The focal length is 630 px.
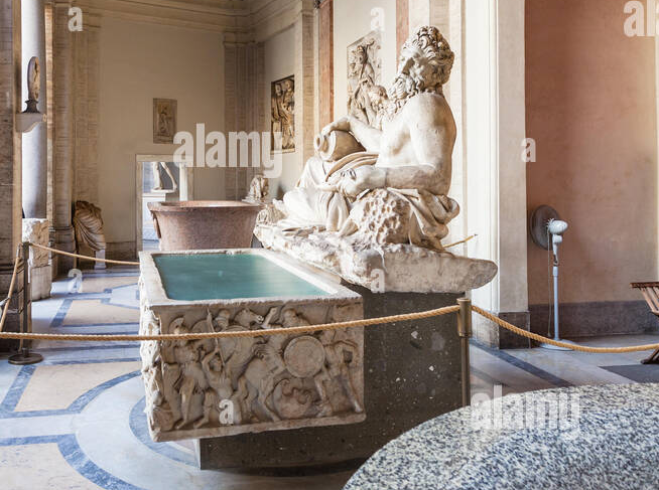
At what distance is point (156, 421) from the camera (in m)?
3.06

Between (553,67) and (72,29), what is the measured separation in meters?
9.23

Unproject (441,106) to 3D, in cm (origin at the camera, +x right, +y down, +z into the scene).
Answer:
(76, -98, 455)

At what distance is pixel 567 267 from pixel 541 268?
0.30m

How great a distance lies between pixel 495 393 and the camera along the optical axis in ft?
16.9

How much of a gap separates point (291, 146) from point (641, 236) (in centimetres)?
816

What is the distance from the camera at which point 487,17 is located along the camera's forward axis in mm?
7179

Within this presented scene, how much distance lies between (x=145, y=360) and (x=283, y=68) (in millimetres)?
13066

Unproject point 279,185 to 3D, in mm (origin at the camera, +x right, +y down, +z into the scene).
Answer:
(-1280, -1488, 15581)

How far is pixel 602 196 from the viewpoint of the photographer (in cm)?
775

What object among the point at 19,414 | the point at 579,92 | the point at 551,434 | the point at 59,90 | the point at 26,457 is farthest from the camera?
the point at 59,90

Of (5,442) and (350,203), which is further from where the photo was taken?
(350,203)

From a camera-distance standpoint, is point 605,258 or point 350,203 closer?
point 350,203

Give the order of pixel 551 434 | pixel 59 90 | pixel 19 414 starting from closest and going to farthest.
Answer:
pixel 551 434 < pixel 19 414 < pixel 59 90

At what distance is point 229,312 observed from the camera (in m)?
3.20

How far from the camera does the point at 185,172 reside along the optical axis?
16.2 metres

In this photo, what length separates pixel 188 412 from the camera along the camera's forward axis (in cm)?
312

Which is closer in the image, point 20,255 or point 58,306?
point 20,255

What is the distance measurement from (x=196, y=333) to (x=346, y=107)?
9905mm

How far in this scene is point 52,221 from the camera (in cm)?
1134

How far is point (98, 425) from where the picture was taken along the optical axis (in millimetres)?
4150

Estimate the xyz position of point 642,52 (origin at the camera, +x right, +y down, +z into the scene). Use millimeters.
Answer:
(3490, -2220, 7745)

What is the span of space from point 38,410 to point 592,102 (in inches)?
260
